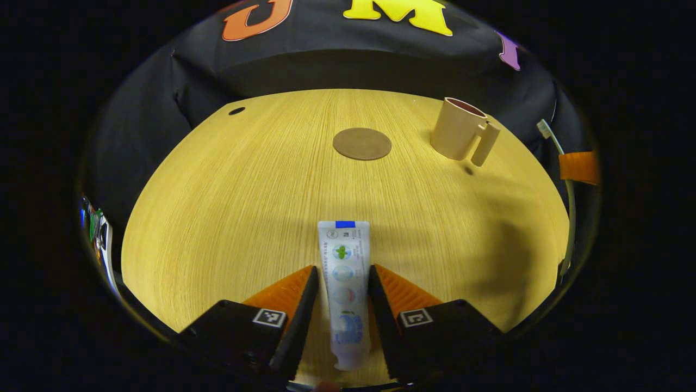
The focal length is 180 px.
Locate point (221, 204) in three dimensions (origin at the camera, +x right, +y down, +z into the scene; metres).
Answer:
(-0.156, 0.004, 0.173)

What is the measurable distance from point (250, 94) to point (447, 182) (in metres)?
0.632

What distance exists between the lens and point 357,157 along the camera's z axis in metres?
0.224

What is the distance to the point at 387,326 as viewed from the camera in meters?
0.067

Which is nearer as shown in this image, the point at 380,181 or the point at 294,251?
the point at 294,251

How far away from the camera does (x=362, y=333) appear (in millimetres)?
100

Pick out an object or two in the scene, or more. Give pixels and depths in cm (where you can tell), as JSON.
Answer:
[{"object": "cup", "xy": [457, 136], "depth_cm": 20.2}, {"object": "coaster", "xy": [362, 144], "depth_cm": 24.3}, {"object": "wooden table", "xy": [244, 190], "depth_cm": 18.6}, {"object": "white toothpaste tube", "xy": [343, 245], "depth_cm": 13.1}, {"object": "raised toothbrush", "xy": [571, 210]}]

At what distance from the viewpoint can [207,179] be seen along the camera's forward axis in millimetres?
197

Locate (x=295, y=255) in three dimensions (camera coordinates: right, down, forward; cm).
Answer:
(-4.7, 5.5, 14.6)

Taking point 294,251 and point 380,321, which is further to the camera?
point 294,251

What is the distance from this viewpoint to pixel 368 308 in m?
0.114

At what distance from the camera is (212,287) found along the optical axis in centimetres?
11.4

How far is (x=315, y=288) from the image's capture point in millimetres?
119

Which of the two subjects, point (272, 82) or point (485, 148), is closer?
point (485, 148)

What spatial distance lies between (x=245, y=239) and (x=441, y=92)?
27.15 inches

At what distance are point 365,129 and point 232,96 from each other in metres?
0.525

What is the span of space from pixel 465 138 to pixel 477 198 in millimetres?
102

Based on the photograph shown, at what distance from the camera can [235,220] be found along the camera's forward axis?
16.2 cm
